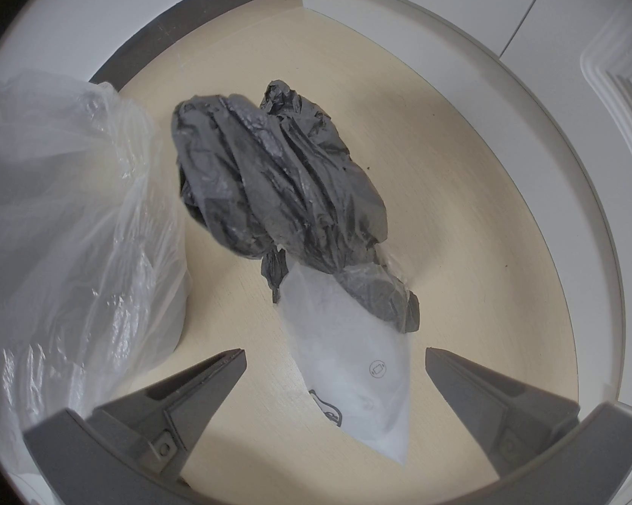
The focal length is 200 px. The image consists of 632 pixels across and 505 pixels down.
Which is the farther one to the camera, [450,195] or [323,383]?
[450,195]

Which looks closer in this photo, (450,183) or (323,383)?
(323,383)

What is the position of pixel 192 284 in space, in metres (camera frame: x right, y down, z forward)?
(-0.124, 0.031, 0.176)

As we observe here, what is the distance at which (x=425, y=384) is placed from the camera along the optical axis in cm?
13.8

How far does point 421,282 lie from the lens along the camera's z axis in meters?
0.15

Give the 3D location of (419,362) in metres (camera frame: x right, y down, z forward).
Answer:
(0.090, 0.097, 0.143)

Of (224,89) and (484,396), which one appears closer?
(484,396)

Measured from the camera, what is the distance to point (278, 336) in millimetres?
160

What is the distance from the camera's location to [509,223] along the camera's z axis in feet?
0.47

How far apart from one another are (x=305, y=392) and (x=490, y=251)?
217 millimetres

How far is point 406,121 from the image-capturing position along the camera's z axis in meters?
0.17

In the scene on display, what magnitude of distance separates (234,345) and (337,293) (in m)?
0.14

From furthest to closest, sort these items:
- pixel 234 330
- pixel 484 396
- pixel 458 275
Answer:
pixel 234 330
pixel 458 275
pixel 484 396

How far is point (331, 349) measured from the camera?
82mm

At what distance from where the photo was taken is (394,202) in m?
0.16

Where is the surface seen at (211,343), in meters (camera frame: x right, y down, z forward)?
(-0.103, 0.088, 0.168)

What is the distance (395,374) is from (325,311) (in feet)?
0.15

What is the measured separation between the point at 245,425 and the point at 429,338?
0.20 metres

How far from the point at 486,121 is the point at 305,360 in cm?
26.6

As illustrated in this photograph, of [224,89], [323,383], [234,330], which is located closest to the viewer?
[323,383]

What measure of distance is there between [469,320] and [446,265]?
5.6 cm

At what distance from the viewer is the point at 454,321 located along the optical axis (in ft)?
0.46

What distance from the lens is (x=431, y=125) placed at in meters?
0.16
